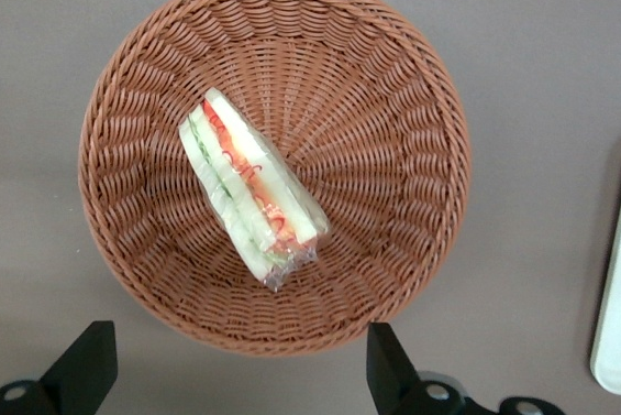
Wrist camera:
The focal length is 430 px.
Right now, the sandwich at (250, 186) is one hundred twenty-three millimetres from the gripper tips.
